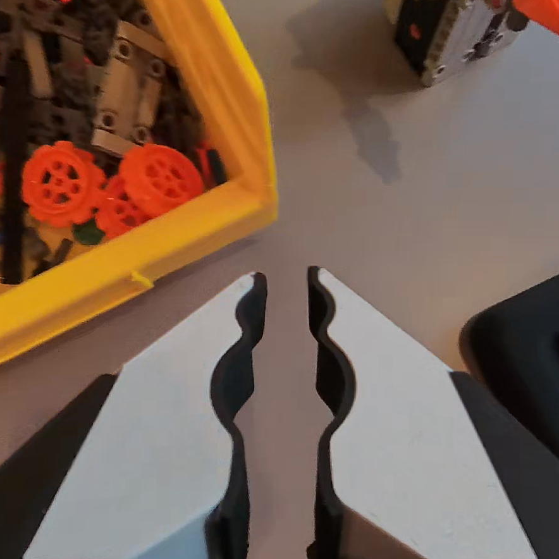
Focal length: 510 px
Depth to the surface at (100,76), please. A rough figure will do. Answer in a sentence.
The surface at (100,76) sits 9 in from the camera.
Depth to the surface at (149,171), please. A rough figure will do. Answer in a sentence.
The surface at (149,171) sits 9 in from the camera.
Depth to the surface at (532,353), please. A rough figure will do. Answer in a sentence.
The surface at (532,353) sits 9 in from the camera.
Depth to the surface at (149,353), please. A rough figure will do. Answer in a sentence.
The surface at (149,353) sits 4 in from the camera.
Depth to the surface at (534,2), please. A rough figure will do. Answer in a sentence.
The surface at (534,2) sits 6 in from the camera.
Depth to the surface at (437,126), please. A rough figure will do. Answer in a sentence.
The surface at (437,126) sits 10 in from the camera.
